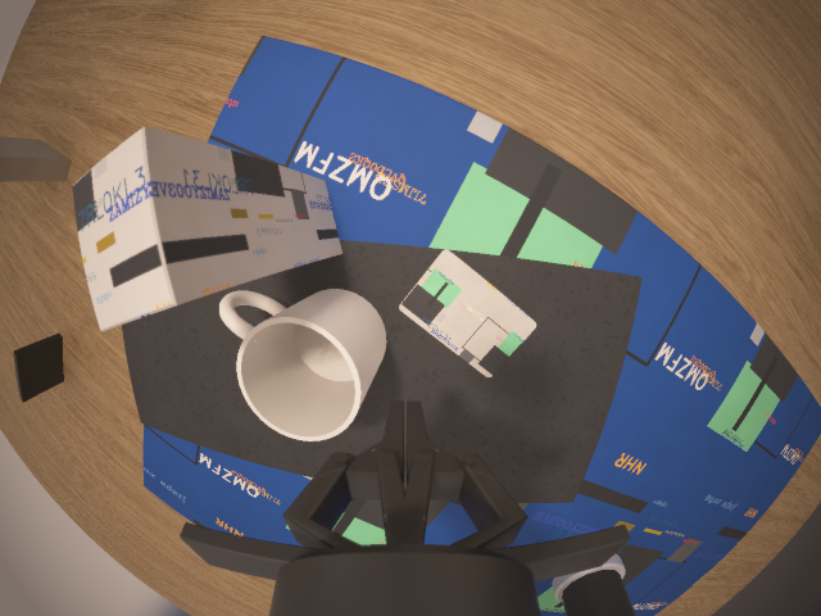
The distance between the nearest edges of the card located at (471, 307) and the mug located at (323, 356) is 15 millimeters.
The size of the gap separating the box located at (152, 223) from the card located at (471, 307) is 54 millimeters.
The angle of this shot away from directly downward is 14°.
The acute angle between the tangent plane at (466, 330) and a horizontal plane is 0°.
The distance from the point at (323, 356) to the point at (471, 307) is 115 millimeters.
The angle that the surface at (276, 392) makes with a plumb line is 0°.
